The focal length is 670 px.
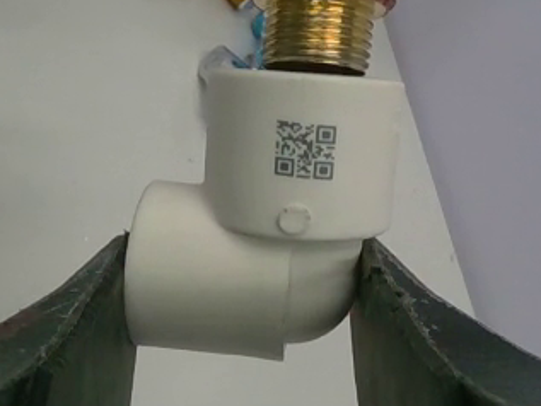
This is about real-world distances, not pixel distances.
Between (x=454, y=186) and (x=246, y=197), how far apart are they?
64.2 cm

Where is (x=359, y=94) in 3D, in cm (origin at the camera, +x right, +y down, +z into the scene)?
(1.5, -1.9, 11.6)

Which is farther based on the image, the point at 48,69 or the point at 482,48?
the point at 482,48

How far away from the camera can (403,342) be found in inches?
3.67

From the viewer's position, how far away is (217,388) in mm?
428

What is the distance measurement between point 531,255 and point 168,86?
0.407 metres

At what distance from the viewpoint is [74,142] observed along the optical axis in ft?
1.338

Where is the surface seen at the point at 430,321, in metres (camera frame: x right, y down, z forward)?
(0.023, 0.017, 0.097)

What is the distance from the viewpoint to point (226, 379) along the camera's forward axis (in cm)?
43.4

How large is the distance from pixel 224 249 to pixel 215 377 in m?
0.325

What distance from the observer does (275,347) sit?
126 millimetres

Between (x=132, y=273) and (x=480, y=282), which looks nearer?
(x=132, y=273)

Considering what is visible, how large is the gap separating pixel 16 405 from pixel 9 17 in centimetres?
38.4

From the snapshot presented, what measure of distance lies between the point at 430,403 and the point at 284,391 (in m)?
0.403

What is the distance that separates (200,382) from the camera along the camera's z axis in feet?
1.373

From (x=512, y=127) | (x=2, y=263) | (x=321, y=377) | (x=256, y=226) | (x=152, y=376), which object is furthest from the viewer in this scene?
(x=512, y=127)

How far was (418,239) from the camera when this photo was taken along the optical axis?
66.9 centimetres

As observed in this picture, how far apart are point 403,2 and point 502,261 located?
31.7 centimetres

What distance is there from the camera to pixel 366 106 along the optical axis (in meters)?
0.117

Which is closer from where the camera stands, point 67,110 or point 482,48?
point 67,110

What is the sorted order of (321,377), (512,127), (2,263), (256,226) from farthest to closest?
(512,127)
(321,377)
(2,263)
(256,226)

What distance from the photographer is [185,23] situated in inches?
20.39

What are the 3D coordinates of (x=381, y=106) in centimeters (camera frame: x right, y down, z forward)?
(2.0, -1.7, 11.9)
